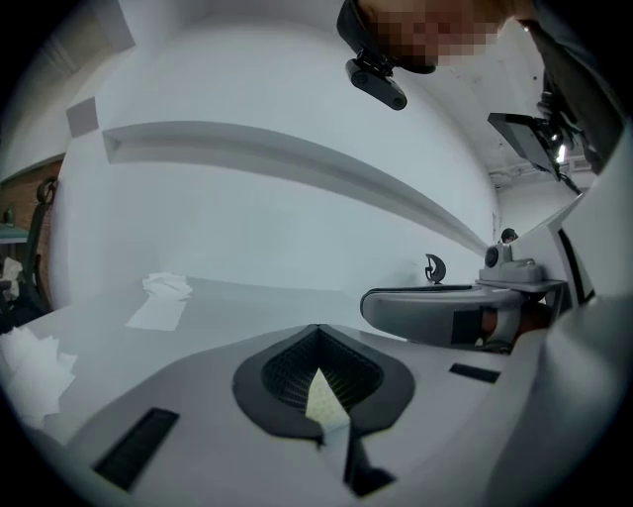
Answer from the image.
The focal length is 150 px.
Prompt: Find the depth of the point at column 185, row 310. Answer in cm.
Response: Approximately 34.6 cm.

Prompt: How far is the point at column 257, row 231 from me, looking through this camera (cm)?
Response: Approximately 73.7 cm.

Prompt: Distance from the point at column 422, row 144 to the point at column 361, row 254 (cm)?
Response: Approximately 106.9 cm.

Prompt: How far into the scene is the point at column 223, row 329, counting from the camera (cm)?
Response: Approximately 33.3 cm.

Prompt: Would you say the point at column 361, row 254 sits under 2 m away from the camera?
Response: Yes.

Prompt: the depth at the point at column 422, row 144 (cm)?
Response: Approximately 89.8 cm.

